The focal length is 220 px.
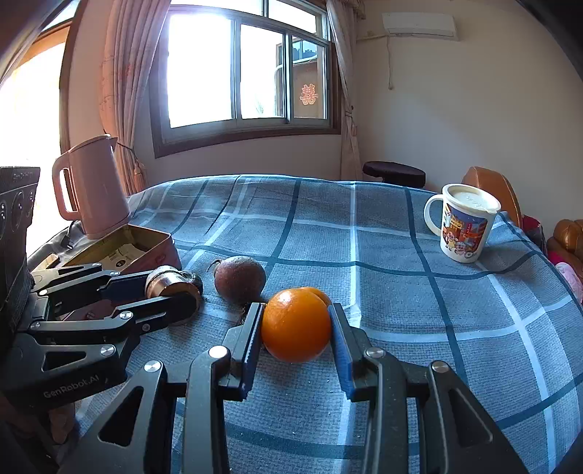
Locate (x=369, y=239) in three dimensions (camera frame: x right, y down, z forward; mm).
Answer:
(113, -18, 323)

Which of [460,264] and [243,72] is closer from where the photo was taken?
[460,264]

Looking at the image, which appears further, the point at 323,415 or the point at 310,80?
the point at 310,80

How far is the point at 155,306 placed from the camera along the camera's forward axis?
0.106 m

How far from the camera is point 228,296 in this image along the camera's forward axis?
198 mm

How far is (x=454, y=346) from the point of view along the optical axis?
0.156m

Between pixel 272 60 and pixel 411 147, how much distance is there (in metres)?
1.600

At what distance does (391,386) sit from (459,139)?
244.6 centimetres

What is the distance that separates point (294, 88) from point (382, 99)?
101.1 centimetres

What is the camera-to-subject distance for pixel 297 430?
0.113m

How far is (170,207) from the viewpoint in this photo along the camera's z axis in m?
0.427

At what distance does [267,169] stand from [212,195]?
4.281 feet

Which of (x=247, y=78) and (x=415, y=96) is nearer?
(x=247, y=78)

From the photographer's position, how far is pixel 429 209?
0.320 metres

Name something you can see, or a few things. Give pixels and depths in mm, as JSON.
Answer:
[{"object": "orange", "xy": [295, 325], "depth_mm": 97}]

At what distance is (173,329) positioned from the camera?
0.186 metres

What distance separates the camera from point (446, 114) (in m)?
1.499

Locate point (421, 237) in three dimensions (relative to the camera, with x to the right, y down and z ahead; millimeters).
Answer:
(211, -23, 329)
